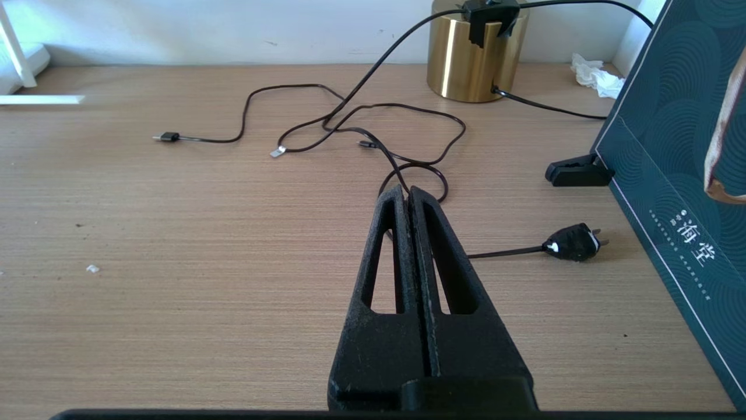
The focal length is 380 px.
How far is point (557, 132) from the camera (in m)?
0.46
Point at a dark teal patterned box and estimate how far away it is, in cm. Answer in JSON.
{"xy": [672, 137], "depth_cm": 31.6}
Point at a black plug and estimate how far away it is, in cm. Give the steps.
Pixel: (573, 244)
Edges: (567, 227), (582, 261)
Span in the image = sqrt((582 - 567)^2 + (261 - 227)^2) = 37 px
Real span: about 3.2 cm
Depth = focal length * real span / span in the image = 380 * 3.2 / 37 = 32.9 cm
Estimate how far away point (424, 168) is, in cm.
41.1
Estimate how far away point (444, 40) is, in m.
0.46
